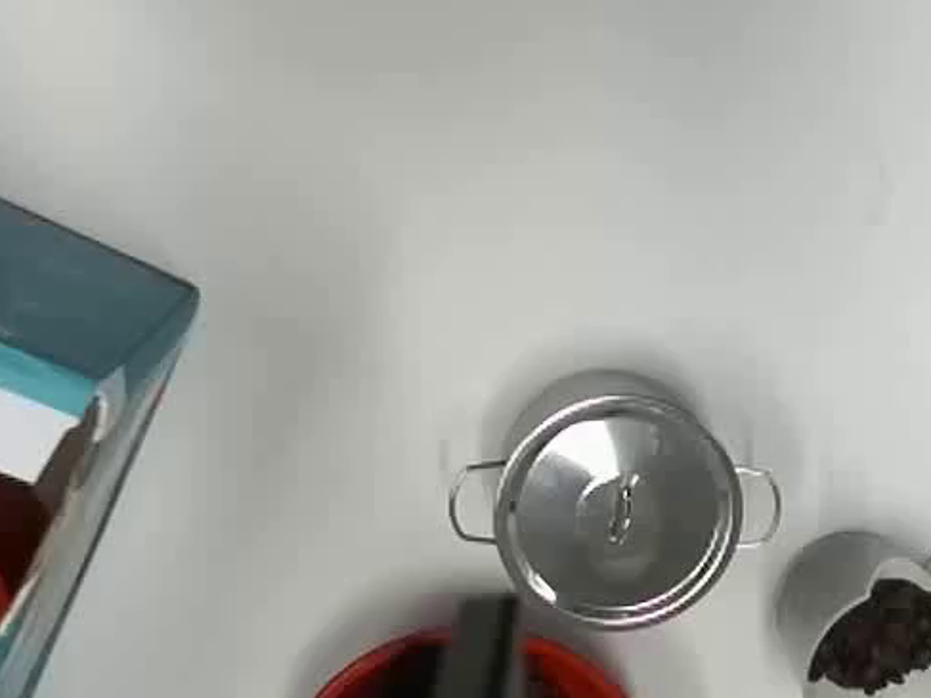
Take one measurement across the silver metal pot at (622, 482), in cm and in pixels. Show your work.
Physical size ≈ 9.7 cm
Edges: (535, 597), (693, 415)
Size in the image = √((693 − 535)² + (597 − 415)²) = 241 px
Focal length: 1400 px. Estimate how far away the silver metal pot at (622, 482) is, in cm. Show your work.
Distance = focal length × physical size / size in the image = 1400 × 9.7 / 241 = 56.3 cm
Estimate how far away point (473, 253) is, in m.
0.581
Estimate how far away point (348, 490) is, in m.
0.607
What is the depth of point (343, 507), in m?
0.609
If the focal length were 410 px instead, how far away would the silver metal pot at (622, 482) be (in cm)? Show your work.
Distance = focal length × physical size / size in the image = 410 × 9.7 / 241 = 16.5 cm
